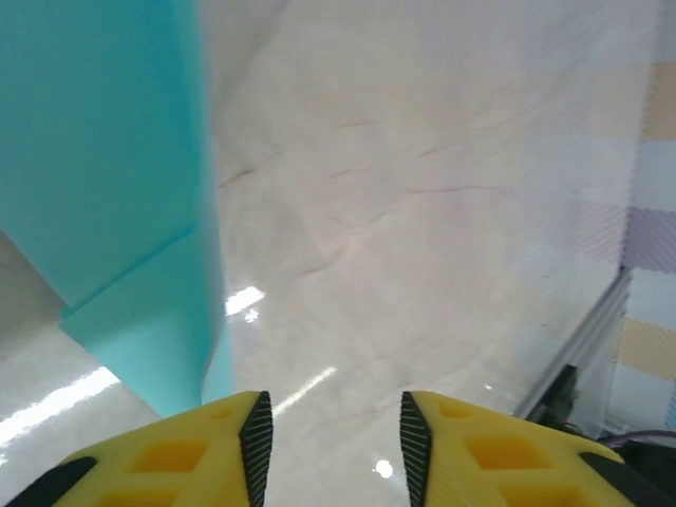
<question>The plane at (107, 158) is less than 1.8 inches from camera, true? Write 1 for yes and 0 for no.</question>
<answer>0</answer>
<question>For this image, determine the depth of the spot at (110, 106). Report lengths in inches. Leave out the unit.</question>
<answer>4.0</answer>
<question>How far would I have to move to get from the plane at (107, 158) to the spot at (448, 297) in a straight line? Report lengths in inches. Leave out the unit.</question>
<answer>7.4</answer>
